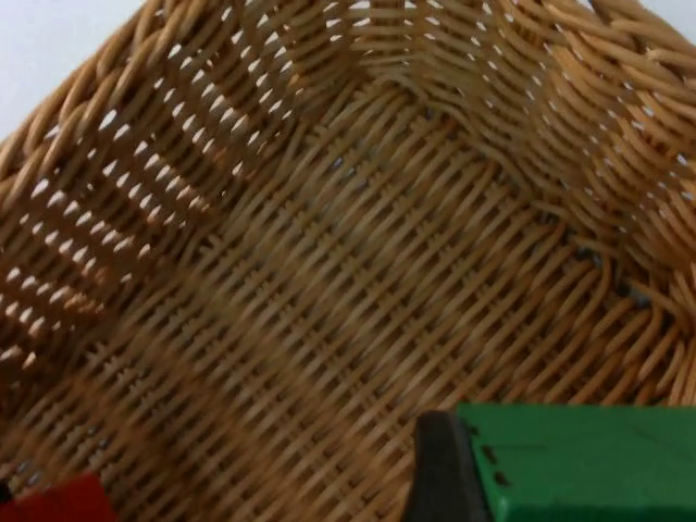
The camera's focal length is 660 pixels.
[request] Compute the depth of the spot at column 159, row 334 in camera coordinates. Report lengths in inches.
[reply] 8.2 inches
[request] I'm trying to tell which is farther from the camera, the spot at column 197, row 211 or the spot at column 78, row 150.
[reply] the spot at column 197, row 211
[request] how far apart the spot at column 381, row 305 and the spot at column 78, row 150
Report lengths in inches.
[reply] 3.7 inches
[request] From where this photo was taken, how far away is the spot at column 290, row 30 (inches)?
[reply] 7.5 inches
[request] From the camera, how far is the spot at column 381, row 305 (inches)?
[reply] 7.9 inches
[request] What's the range from the camera to the spot at column 367, row 368 (inches)?
[reply] 7.8 inches
[request] For this image, determine the depth of the spot at column 90, row 247. Report lengths in inches.
[reply] 7.6 inches
[request] Now find how far the spot at column 197, row 211 is from the spot at column 367, row 368. Report lengths in inches.
[reply] 2.8 inches
